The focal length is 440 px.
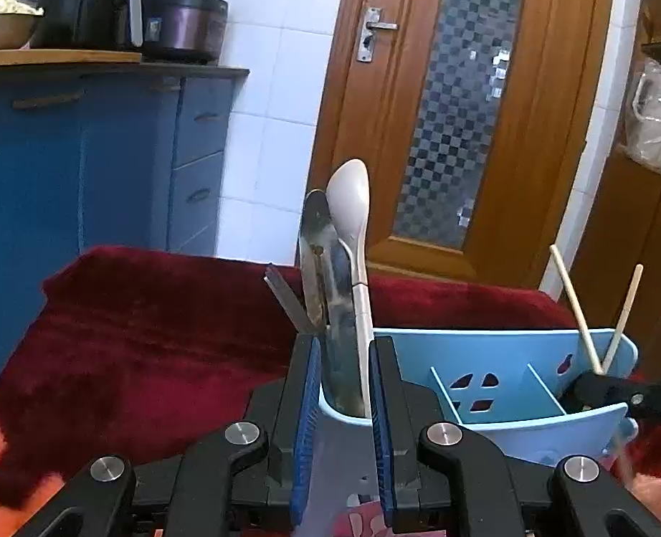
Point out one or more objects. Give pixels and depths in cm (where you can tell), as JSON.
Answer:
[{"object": "white spoon", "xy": [355, 237]}, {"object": "dark red blanket", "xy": [142, 353], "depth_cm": 31.0}, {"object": "metal utensil", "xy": [317, 259], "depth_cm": 17.9}, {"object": "light blue utensil caddy", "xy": [508, 388], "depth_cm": 23.2}]

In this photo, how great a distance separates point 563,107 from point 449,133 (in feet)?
1.290

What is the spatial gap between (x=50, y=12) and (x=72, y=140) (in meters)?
0.425

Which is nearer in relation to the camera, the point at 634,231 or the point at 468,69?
the point at 634,231

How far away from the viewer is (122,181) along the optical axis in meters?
0.832

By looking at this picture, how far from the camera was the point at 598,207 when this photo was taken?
1160 mm

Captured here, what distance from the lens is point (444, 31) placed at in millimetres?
1189

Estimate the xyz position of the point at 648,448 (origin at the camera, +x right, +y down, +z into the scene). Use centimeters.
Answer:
(27.1, 16.4, 28.8)

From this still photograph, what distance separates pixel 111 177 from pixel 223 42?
74.8 centimetres

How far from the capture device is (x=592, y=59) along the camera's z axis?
3.694 ft

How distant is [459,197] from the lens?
139.3cm

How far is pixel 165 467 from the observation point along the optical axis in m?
0.075

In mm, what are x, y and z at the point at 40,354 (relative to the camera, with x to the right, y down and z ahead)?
(-214, 68, 273)

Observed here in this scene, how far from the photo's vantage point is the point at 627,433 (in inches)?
7.88

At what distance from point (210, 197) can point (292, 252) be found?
1.144ft

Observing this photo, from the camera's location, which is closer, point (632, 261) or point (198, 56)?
point (632, 261)

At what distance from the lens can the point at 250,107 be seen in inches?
53.59

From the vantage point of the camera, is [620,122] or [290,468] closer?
[290,468]
